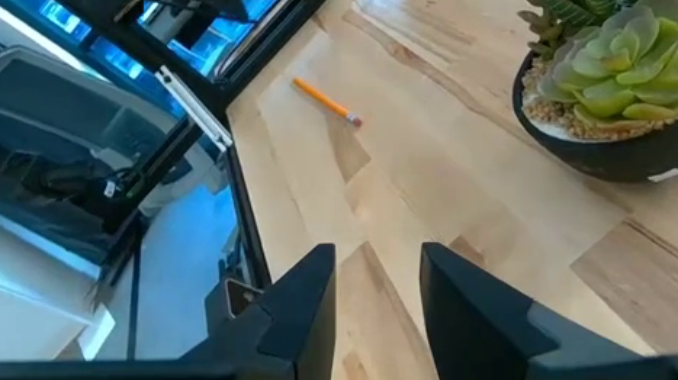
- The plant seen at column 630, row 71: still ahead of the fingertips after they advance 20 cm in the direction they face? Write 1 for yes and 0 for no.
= 0
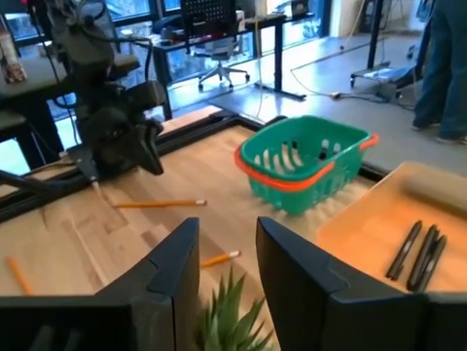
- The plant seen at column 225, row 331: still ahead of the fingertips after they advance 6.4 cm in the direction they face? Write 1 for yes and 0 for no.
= 1
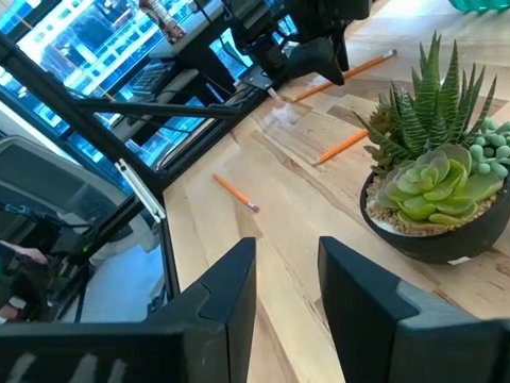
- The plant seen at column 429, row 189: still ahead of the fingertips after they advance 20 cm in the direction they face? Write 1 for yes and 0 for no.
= 0
